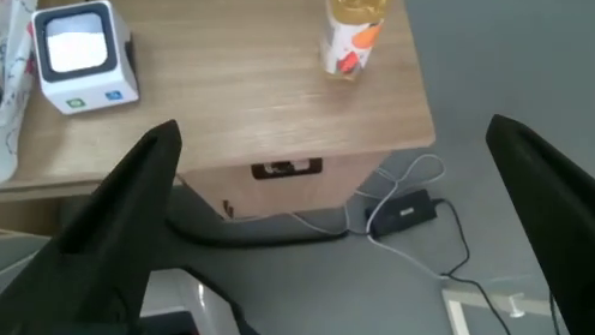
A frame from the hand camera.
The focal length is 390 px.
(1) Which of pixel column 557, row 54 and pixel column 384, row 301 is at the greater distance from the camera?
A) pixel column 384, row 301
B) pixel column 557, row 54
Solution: B)
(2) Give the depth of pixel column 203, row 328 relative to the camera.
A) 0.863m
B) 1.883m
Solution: A)
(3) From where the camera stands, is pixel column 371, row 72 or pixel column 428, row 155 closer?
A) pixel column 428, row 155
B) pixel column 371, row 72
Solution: B)
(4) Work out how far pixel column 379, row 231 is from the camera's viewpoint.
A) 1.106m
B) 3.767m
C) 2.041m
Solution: A)
